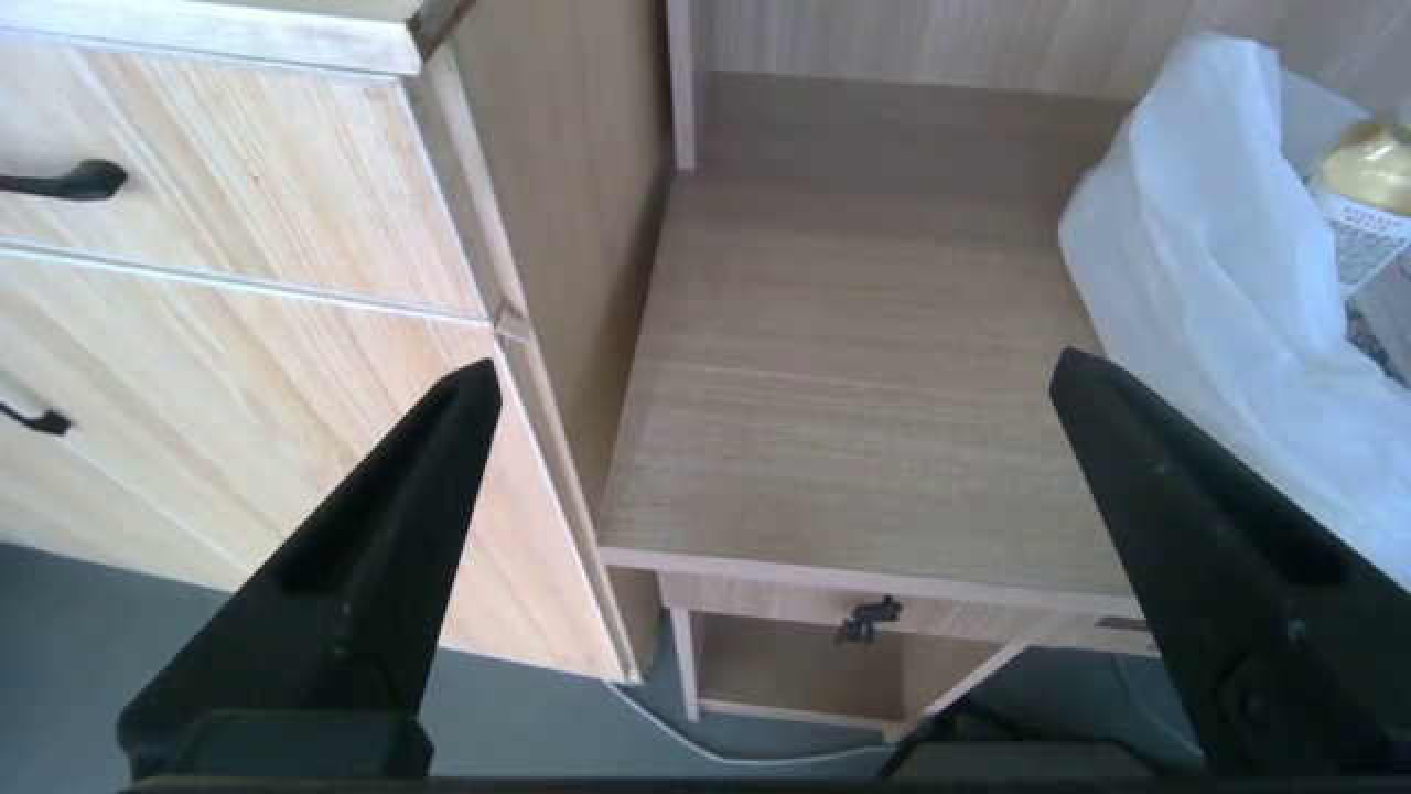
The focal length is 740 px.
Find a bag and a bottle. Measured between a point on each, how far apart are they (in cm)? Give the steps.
Bag: pixel (1193, 230), depth ≈ 40.9 cm
Bottle: pixel (1359, 186), depth ≈ 39.1 cm
Gap across the image ≈ 7.9 cm
Depth gap = 40.9 − 39.1 = 1.8 cm
Total distance = √(gap across the image² + depth gap²) = √(7.9² + 1.8²) = 8.1 cm
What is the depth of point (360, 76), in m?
0.252
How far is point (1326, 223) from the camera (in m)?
0.369
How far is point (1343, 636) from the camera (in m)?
0.074
